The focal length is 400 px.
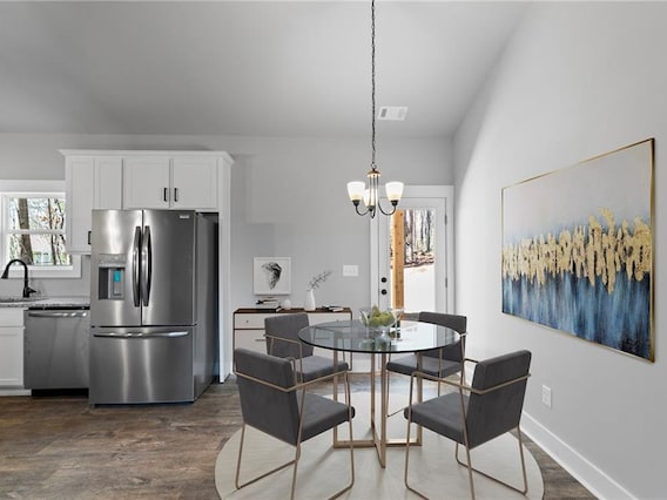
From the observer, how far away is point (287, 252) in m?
4.56

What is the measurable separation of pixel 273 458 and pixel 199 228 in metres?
2.15

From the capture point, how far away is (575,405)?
243cm

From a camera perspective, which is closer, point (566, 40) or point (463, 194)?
point (566, 40)

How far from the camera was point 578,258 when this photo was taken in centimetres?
239

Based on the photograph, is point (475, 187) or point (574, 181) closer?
point (574, 181)

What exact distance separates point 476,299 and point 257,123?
2.94m

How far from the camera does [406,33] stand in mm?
3221

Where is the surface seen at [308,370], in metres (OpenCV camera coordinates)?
(-0.18, 0.86, 2.86)

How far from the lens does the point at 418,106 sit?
160 inches

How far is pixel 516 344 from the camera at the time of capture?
3171 millimetres

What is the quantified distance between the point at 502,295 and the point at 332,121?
2465mm

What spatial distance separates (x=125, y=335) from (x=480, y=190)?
11.5ft

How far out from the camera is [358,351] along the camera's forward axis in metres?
2.17

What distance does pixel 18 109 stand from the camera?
4021 mm

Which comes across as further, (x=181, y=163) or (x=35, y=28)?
(x=181, y=163)

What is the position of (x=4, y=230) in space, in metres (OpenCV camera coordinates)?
(-3.60, -0.21, 4.37)

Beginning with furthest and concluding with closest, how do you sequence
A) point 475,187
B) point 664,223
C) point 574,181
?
1. point 475,187
2. point 574,181
3. point 664,223

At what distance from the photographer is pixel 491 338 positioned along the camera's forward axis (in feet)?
11.8

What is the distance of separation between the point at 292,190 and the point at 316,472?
2984 millimetres

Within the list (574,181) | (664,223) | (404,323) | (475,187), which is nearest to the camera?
(664,223)

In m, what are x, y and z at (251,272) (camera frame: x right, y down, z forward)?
(-0.93, 0.26, 4.53)

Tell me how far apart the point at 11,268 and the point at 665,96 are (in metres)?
5.67
